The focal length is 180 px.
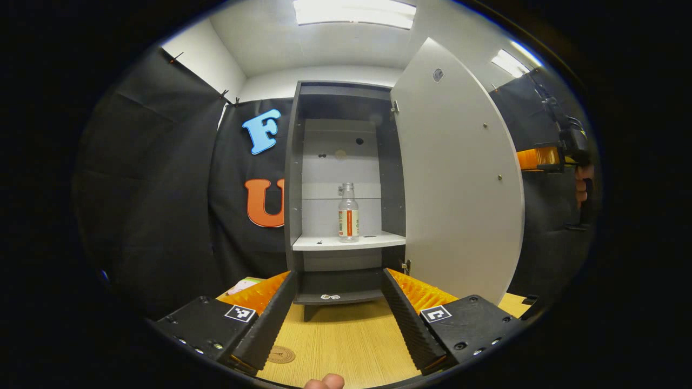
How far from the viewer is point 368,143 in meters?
0.802

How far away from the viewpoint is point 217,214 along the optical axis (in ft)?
2.651

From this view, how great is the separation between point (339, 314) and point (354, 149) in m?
0.793

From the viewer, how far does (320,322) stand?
42.8cm

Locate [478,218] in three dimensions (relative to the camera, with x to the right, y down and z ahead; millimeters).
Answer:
(231, 44, 228)

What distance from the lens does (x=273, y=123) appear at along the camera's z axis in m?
0.977

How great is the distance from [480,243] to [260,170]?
3.366ft

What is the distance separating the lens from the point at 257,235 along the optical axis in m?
0.843

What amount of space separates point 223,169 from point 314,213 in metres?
0.666

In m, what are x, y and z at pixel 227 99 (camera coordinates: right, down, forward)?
(-0.850, -0.793, 0.858)

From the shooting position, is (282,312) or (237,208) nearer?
(282,312)

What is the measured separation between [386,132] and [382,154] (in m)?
0.117

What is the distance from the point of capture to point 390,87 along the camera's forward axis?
55.1 cm

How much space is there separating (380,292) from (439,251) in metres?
0.256

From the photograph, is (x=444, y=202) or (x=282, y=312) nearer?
(x=282, y=312)

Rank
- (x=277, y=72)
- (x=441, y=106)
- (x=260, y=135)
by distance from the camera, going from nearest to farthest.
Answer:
(x=441, y=106) → (x=260, y=135) → (x=277, y=72)

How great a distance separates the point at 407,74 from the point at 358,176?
534 millimetres

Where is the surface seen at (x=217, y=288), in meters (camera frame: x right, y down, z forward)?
(-0.752, 0.629, 0.670)

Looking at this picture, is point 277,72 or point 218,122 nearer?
point 218,122

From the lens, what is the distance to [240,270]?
31.82 inches

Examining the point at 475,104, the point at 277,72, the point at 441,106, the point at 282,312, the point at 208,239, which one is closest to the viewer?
the point at 282,312

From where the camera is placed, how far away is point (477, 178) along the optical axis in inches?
9.15

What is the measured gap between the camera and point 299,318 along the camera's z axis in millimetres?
450
